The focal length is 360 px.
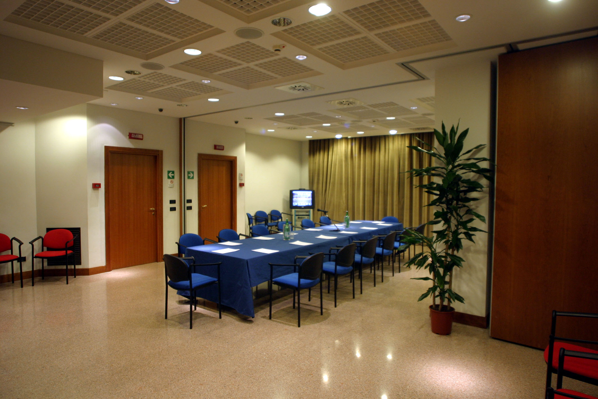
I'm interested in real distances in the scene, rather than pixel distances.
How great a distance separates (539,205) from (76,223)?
22.1 feet

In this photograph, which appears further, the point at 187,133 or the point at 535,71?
the point at 187,133

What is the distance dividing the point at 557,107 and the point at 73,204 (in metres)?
6.97

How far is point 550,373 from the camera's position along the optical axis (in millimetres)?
2234

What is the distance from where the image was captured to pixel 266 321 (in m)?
4.22

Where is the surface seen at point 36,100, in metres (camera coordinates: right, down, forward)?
(-3.06, -1.15, 4.20)

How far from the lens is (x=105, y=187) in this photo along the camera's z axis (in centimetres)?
644

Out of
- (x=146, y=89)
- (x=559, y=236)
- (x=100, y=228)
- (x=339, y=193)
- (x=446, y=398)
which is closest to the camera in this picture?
(x=446, y=398)

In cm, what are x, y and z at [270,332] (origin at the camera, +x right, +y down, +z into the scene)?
(-30, 143, 388)

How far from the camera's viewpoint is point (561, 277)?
3354mm

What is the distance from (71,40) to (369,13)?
289 cm

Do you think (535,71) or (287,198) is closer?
(535,71)

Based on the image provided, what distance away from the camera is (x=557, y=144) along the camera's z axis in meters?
3.37

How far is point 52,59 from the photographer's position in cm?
378

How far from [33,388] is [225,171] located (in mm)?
6223

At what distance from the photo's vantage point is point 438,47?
368cm

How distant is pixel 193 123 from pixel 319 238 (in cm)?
408

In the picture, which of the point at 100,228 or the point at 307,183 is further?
the point at 307,183

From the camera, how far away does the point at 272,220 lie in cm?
1038

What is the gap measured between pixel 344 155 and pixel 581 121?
765cm

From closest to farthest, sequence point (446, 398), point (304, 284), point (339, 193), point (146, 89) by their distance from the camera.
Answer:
point (446, 398), point (304, 284), point (146, 89), point (339, 193)

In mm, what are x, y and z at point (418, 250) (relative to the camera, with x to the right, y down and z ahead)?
(2961, 1250, 8898)

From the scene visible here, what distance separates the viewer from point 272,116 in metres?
7.52
